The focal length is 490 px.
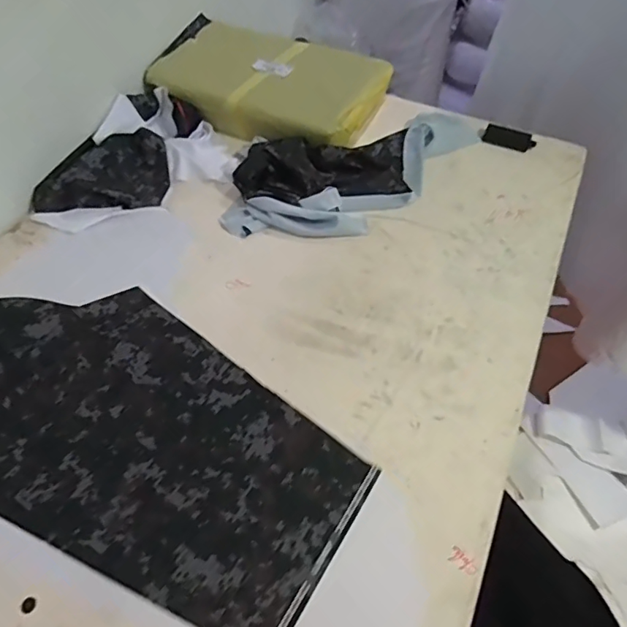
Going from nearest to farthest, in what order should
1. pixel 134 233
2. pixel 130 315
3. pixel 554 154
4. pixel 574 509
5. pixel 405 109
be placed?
pixel 130 315
pixel 134 233
pixel 554 154
pixel 405 109
pixel 574 509

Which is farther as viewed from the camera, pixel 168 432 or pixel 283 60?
pixel 283 60

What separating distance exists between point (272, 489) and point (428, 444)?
190 mm

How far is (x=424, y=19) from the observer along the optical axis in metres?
1.496

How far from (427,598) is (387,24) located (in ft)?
4.858

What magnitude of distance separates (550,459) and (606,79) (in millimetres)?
979

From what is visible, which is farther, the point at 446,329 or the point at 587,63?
the point at 587,63

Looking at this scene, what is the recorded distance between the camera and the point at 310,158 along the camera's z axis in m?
0.849

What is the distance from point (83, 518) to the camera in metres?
0.520

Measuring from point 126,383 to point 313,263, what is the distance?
31.1cm

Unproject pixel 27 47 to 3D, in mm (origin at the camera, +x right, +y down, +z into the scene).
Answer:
(-482, -448, 828)

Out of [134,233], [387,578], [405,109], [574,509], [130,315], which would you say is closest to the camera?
[387,578]

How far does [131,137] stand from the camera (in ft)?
2.863

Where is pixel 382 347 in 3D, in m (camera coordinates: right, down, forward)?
(0.092, 0.045, 0.656)

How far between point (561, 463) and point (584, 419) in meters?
0.159

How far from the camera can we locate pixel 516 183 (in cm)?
86.4

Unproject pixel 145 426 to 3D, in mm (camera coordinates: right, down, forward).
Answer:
(-197, 132, 575)

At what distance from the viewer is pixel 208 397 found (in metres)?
0.610

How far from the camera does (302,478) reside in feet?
1.799

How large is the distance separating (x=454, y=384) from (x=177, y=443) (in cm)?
34.9

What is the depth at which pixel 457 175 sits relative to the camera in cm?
87.3

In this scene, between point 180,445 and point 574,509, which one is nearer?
point 180,445

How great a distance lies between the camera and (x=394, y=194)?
2.684ft
